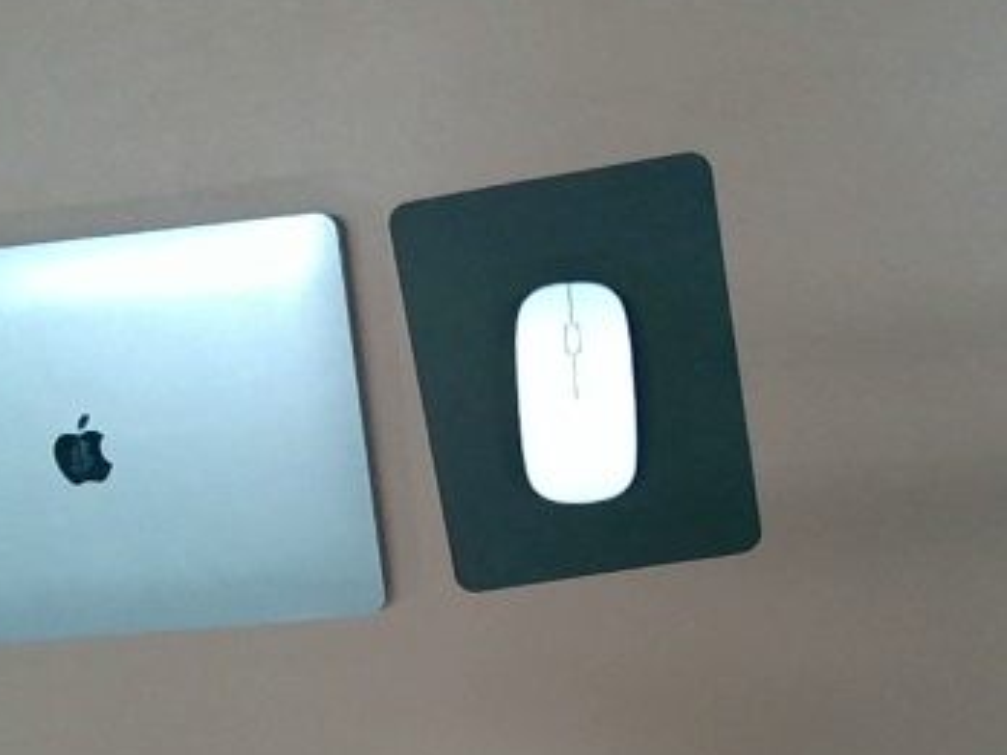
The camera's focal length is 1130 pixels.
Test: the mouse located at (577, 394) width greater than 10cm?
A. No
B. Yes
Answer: A
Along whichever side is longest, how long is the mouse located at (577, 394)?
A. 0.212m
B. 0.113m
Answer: B
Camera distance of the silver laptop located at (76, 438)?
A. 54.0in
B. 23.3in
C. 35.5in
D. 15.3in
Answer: B
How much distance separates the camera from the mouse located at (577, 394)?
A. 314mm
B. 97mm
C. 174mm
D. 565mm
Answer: D
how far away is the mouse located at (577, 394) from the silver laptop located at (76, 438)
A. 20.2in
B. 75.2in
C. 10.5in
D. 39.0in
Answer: C
